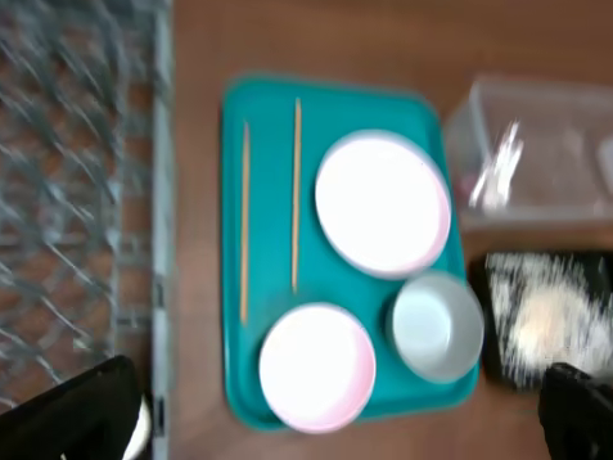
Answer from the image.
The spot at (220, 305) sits 454 millimeters from the camera.
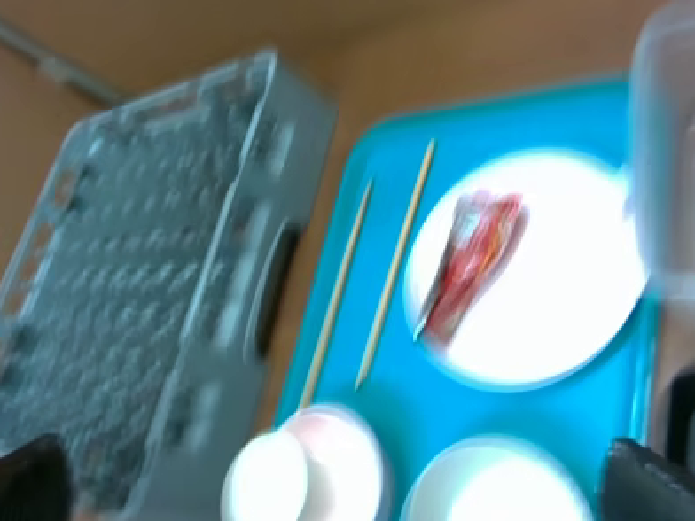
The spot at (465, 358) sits 446 millimeters from the camera.
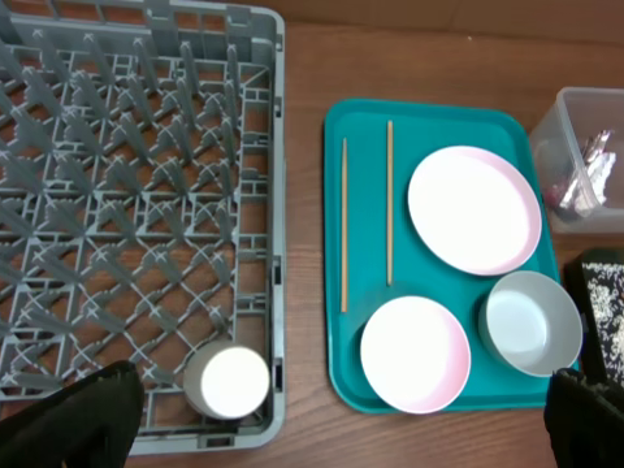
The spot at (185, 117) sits 544 millimeters from the camera.
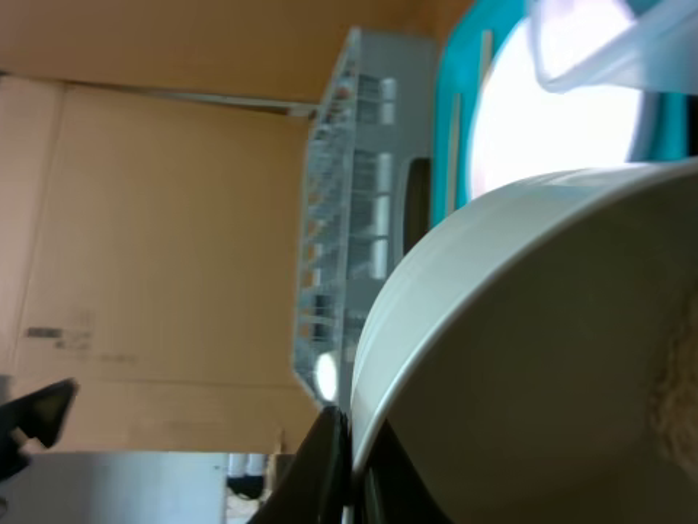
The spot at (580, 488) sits 136 millimeters from the camera.
